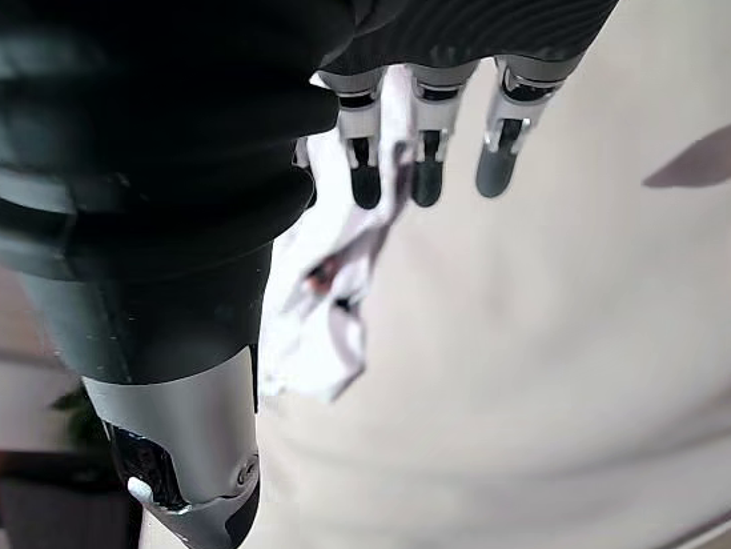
point [505, 539] camera depth	12.4 inches
point [272, 11] or point [606, 279] in front	Point [272, 11]
farther from lens, point [227, 356] or point [530, 535]	Point [530, 535]
d(point [227, 356], point [530, 535])	13.4 inches
point [501, 344] distance from lens	10.8 inches
depth at point [595, 97]	10.0 inches
Distance (point [272, 11], point [595, 97])	10.2 inches
